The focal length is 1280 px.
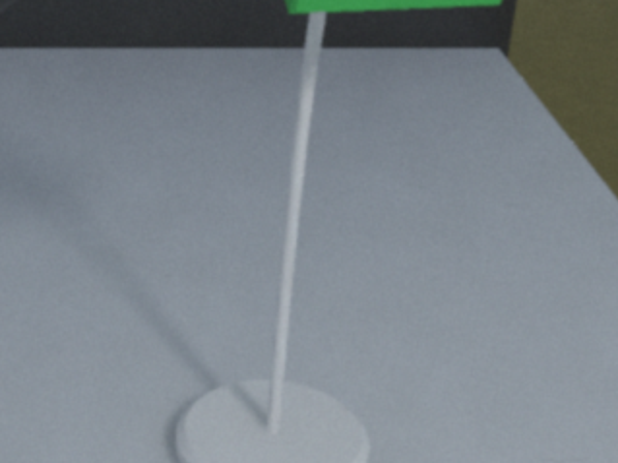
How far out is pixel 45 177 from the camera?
1111 millimetres

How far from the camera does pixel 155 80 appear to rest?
133.3 cm

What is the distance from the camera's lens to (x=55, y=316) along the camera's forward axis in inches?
35.79

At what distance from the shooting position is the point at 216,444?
76.4cm

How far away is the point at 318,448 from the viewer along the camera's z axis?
77.1 cm

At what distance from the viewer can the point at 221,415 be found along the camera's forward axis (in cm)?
79.1

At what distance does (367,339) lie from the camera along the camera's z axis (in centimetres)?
91.6

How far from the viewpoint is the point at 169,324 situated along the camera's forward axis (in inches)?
35.94
